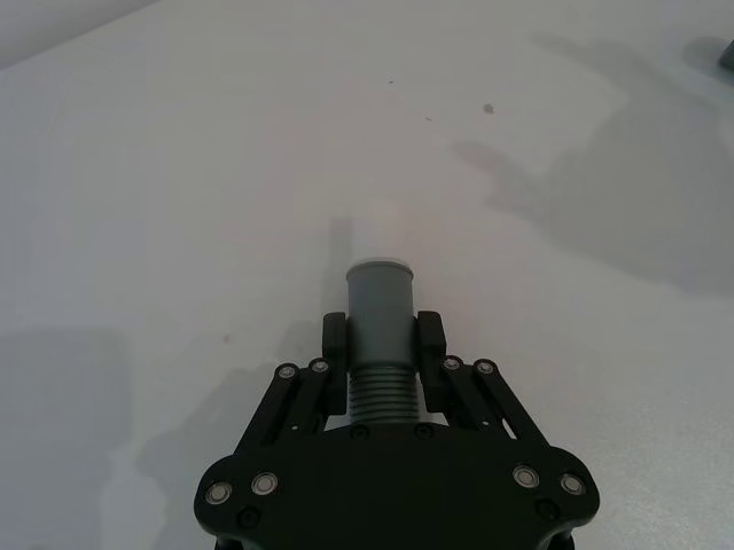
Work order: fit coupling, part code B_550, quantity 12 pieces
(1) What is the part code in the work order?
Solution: B_550
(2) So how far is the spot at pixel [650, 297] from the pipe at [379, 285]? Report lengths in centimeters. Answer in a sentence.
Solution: Between the spot at pixel [650, 297] and the pipe at [379, 285], the distance is 12.4cm.
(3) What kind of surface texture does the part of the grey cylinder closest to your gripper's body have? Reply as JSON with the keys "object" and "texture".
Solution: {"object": "grey cylinder", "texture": "ribbed"}
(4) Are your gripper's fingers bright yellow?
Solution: No, they are black.
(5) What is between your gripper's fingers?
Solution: A grey cylindrical piece with a ribbed section
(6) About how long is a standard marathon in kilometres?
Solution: About 42.2 km
